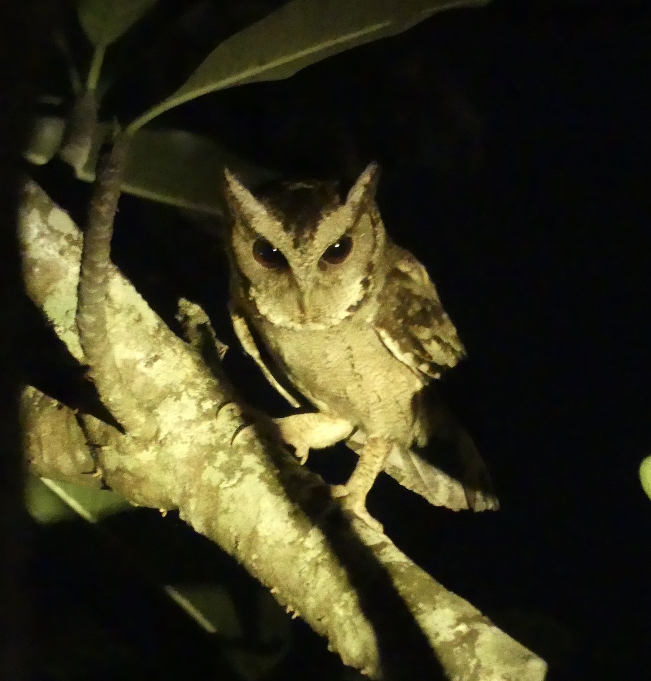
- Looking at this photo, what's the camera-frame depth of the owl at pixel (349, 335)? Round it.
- Depth: 53 centimetres.
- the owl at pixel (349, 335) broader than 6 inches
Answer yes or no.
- No
